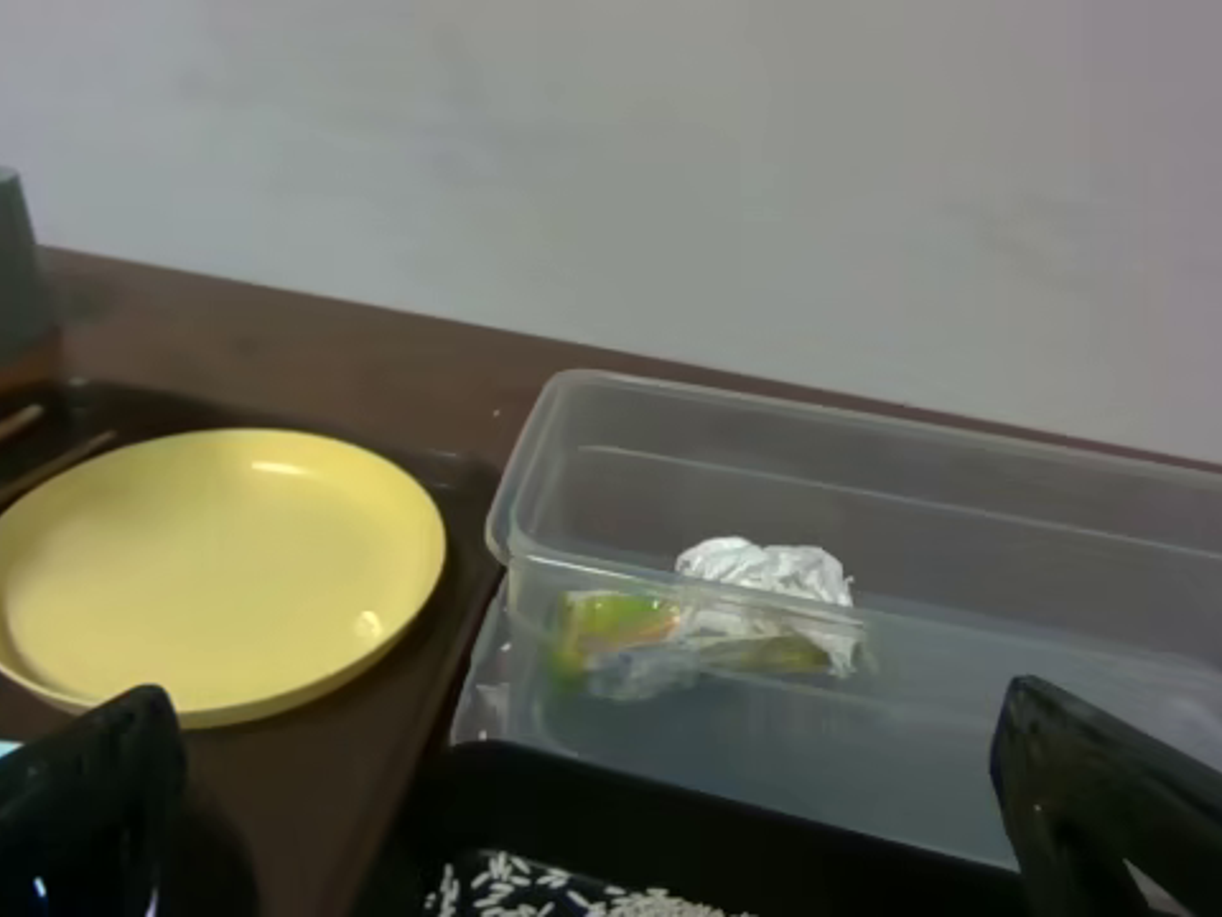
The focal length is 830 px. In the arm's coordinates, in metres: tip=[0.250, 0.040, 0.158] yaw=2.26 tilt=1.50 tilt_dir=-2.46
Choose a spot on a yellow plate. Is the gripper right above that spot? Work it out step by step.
Yellow plate: pixel (212, 569)
Where the gripper would land: below the picture
Offset right in the picture: about -0.144 m
Offset up in the picture: about 0.225 m
Picture right, in the arm's axes = (cos(yaw), sin(yaw)) = (cos(2.26), sin(2.26)) = (-0.636, 0.772)
Picture up, in the arm's axes = (-sin(yaw), cos(yaw)) = (-0.772, -0.636)
Move = offset right * picture right + offset up * picture up = -0.144 * (-0.636, 0.772) + 0.225 * (-0.772, -0.636) = (-0.082, -0.254) m
New position = tip + move = (0.250, 0.040) + (-0.082, -0.254) = (0.168, -0.214) m
Length of the move = sqrt((-0.082)^2 + (-0.254)^2) = 0.267 m
Lined up (within 0.02 m)? 0.267 >= 0.02, so no
